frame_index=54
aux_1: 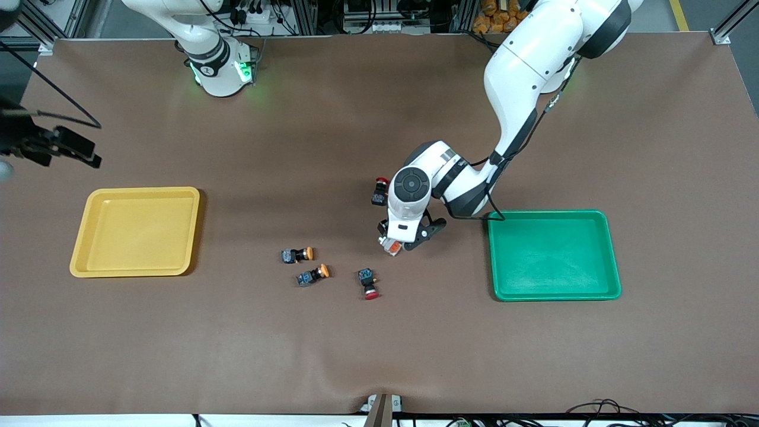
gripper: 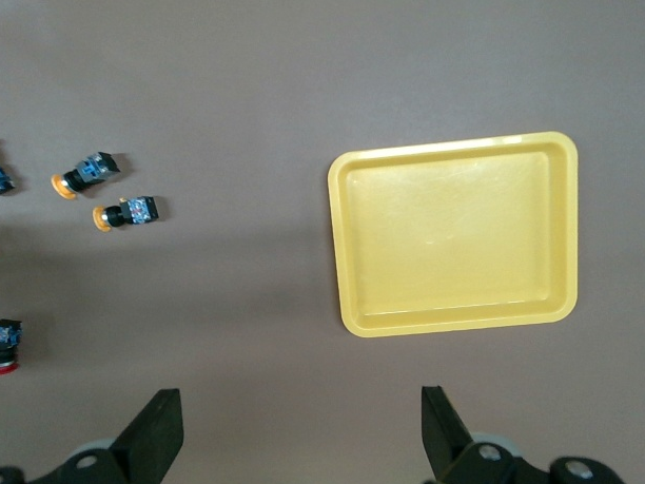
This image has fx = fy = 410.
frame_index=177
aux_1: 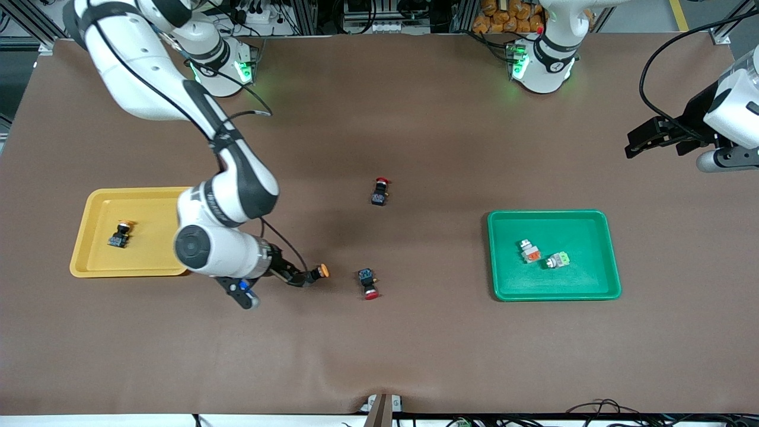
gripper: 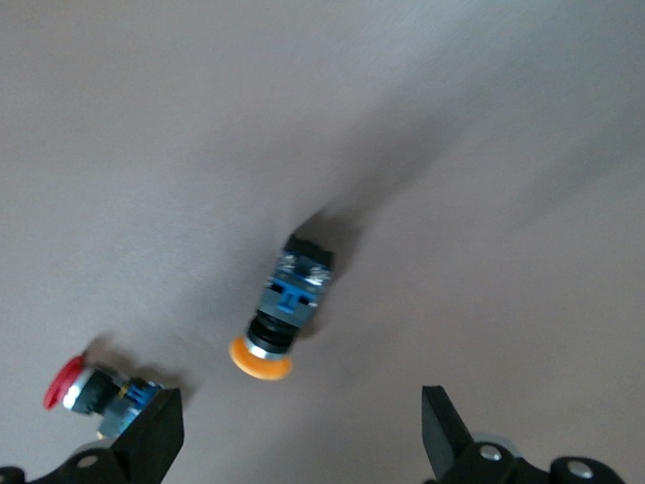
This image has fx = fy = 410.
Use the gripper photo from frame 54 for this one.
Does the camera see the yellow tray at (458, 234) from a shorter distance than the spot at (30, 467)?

yes

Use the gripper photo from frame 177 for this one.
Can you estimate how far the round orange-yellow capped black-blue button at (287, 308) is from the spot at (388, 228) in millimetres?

75 millimetres

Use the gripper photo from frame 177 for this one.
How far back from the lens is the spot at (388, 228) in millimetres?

Roughly 239 millimetres.

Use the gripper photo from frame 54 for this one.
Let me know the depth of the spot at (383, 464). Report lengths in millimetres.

I'd estimate 650 millimetres.

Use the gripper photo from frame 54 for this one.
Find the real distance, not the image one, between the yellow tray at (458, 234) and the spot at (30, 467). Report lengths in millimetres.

It comes to 800 millimetres.

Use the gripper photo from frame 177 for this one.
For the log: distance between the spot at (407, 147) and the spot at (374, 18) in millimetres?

~66 millimetres

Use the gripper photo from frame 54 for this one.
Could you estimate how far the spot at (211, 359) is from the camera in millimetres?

I'd say 638 millimetres.

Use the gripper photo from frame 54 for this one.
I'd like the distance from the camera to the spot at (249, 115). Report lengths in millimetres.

Looks like 576 millimetres.

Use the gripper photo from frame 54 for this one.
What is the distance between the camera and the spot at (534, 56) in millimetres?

541 millimetres from the camera.

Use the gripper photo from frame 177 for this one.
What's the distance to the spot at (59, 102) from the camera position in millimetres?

About 234 millimetres from the camera.

